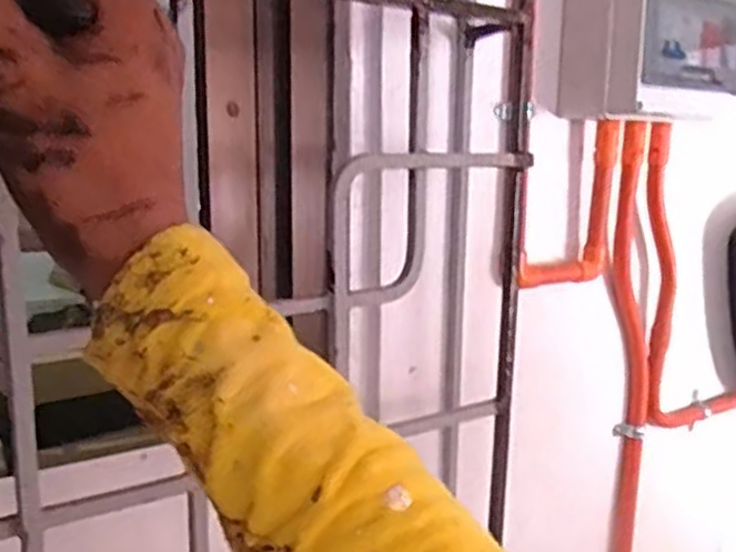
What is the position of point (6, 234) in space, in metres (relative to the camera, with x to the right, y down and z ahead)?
(-0.200, -0.022, 0.422)

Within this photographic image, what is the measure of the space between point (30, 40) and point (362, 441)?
0.164 m

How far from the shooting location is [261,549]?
23.4 centimetres

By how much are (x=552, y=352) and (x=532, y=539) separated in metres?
0.224

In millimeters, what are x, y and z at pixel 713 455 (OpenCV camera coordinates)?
(520, 274, 1177)

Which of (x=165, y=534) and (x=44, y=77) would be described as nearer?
(x=44, y=77)

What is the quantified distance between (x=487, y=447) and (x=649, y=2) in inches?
18.49

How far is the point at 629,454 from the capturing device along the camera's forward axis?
1.022m

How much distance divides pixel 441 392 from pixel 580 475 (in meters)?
0.300

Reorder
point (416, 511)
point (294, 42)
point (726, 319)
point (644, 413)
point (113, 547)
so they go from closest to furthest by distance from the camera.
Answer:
1. point (416, 511)
2. point (113, 547)
3. point (294, 42)
4. point (644, 413)
5. point (726, 319)

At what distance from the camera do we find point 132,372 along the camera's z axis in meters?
0.249

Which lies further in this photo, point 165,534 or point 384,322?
point 384,322

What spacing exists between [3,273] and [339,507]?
0.954 ft

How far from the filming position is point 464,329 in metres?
0.798

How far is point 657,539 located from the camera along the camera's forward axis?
1143mm

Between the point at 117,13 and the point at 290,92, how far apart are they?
0.459m

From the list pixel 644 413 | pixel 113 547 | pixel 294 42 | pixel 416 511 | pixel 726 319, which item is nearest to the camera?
pixel 416 511

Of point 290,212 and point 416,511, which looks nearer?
point 416,511

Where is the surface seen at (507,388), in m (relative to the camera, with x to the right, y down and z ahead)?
(0.132, 0.108, 0.738)

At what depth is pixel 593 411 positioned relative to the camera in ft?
3.228

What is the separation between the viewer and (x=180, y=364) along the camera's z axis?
238 millimetres

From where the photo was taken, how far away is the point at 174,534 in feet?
2.100

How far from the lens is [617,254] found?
95.0cm
